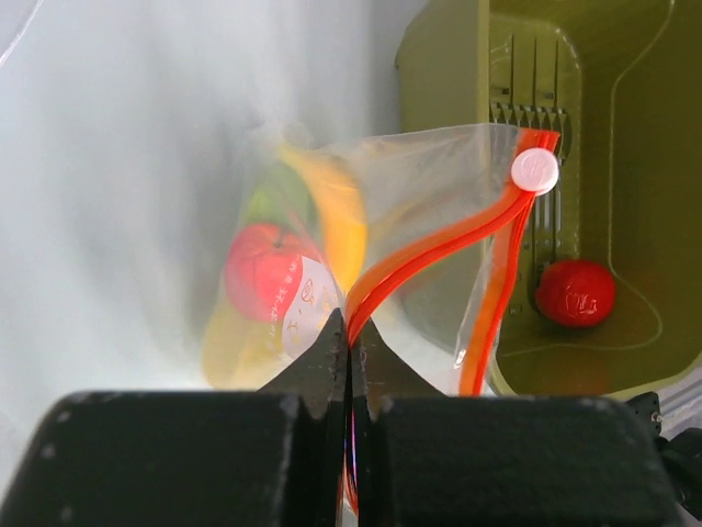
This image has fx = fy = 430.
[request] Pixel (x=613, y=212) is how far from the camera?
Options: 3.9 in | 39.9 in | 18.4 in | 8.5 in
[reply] 18.4 in
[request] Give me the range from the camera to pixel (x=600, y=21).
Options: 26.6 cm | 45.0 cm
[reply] 45.0 cm
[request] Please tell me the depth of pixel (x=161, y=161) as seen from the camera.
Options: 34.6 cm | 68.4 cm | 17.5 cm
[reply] 34.6 cm
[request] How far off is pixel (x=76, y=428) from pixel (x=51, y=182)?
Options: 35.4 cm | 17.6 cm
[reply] 35.4 cm
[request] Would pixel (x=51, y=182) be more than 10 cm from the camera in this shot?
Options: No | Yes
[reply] Yes
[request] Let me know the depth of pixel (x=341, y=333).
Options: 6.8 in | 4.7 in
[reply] 4.7 in
